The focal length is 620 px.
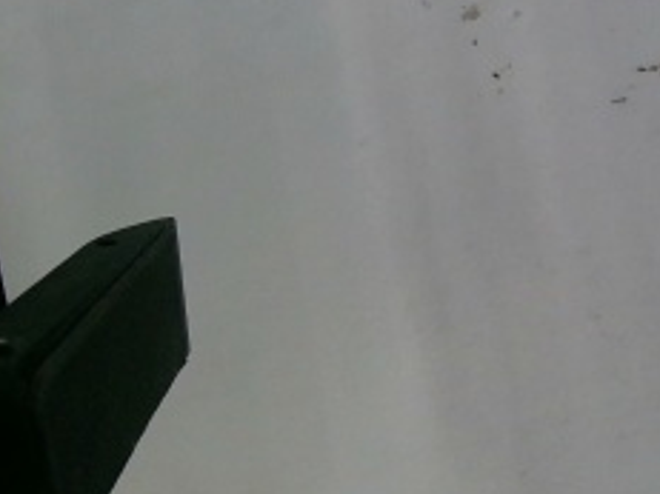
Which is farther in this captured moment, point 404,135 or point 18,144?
point 18,144

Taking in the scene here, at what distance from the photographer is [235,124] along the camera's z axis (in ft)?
0.715

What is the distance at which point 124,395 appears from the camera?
8.2 centimetres

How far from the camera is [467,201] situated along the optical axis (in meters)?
0.204

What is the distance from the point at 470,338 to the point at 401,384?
1.10 inches

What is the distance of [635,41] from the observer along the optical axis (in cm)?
19.1

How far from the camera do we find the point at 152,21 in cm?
22.2

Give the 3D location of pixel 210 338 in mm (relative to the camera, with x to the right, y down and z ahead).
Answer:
(-41, 31, 223)

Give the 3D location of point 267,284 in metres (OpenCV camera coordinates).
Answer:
(-0.021, 0.012, 0.218)

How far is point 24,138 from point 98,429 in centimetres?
18.8

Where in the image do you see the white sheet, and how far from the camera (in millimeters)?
(435,224), 206 millimeters

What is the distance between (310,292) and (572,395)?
0.094m

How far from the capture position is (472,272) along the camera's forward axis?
0.671 feet

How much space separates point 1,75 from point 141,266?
18.7 centimetres

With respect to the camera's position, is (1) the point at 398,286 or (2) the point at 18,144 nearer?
(1) the point at 398,286

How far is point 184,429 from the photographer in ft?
0.742

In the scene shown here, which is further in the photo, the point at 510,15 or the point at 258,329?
the point at 258,329

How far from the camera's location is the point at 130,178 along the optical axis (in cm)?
22.6
